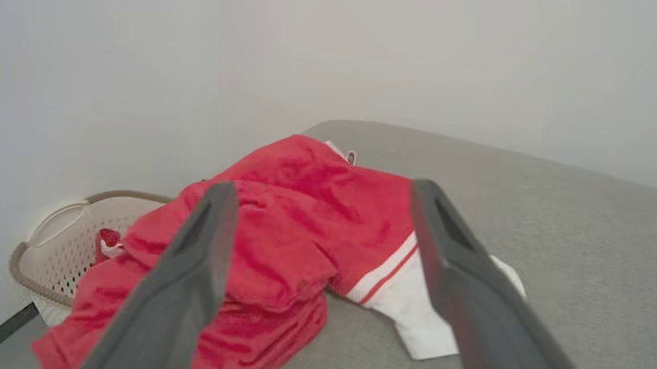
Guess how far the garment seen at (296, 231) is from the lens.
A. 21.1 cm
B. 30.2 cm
B. 30.2 cm

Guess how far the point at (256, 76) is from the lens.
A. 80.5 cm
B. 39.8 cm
A. 80.5 cm

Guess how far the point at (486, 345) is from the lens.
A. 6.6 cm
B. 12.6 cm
A. 6.6 cm

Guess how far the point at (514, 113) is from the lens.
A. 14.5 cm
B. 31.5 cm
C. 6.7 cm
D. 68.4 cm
D. 68.4 cm

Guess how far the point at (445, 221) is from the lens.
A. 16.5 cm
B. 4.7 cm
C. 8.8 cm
C. 8.8 cm

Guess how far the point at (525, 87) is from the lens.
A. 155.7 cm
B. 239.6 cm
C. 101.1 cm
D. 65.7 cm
D. 65.7 cm

